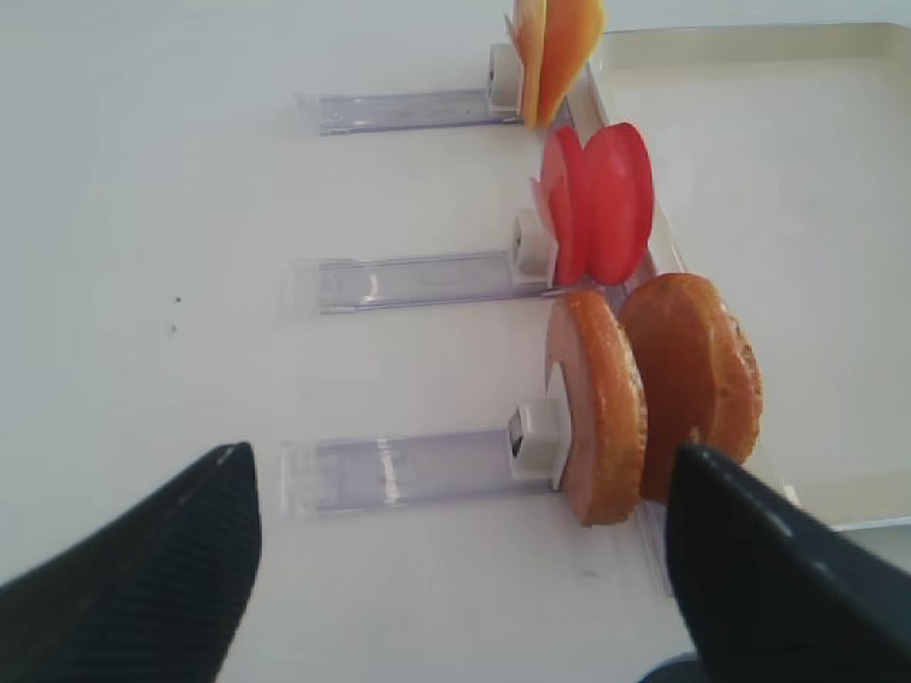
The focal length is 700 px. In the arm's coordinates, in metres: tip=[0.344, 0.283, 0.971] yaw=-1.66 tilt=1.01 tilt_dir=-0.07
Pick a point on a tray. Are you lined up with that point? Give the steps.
Tray: pixel (776, 128)
Spot straight below the gripper: (472, 675)
Gap right in the picture ≈ 0.212 m
Gap up in the picture ≈ 0.331 m
Picture right, in the arm's axes = (cos(yaw), sin(yaw)) = (cos(-1.66), sin(-1.66)) = (-0.089, -0.996)
Picture up, in the arm's axes = (-sin(yaw), cos(yaw)) = (0.996, -0.089)
Move = gap right * picture right + gap up * picture up = 0.212 * (-0.089, -0.996) + 0.331 * (0.996, -0.089) = (0.311, -0.241) m
Target = tip + move = (0.344, 0.283) + (0.311, -0.241) = (0.655, 0.042) m
Length of the move = sqrt(0.311^2 + (-0.241)^2) = 0.393 m
Lined up (within 0.02 m)? 0.393 >= 0.02, so no
